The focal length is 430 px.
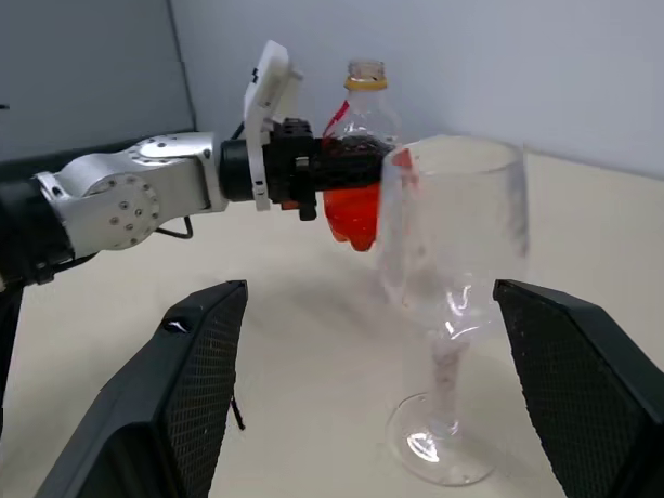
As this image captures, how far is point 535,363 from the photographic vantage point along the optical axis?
0.279 feet

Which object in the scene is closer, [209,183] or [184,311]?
[184,311]

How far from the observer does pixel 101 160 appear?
283mm

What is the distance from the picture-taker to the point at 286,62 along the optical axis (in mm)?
269

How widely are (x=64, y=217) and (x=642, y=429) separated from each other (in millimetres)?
299

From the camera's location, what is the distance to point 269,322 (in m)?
0.38

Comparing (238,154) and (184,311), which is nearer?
(184,311)

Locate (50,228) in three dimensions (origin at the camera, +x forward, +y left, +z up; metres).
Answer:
(0.262, 0.177, 0.013)

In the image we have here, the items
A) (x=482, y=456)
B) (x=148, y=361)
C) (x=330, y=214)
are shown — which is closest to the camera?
(x=148, y=361)

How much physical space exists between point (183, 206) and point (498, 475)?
0.892ft

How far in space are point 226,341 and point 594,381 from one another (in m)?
0.07

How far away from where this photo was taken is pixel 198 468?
68 millimetres

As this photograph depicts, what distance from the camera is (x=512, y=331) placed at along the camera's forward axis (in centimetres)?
9.6

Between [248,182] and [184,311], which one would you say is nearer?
[184,311]

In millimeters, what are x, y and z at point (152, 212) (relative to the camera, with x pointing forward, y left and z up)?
(298, 127, 25)

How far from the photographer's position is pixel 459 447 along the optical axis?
0.25 meters

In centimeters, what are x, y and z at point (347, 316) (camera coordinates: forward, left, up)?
(37.7, -1.4, -6.1)

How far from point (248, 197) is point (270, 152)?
0.138ft

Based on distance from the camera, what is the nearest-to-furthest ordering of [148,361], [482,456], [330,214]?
[148,361] → [482,456] → [330,214]

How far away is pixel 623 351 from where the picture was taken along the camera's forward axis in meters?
0.07

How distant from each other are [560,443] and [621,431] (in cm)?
1.7

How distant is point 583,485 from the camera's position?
6.9 cm

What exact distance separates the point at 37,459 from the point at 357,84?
1.098ft
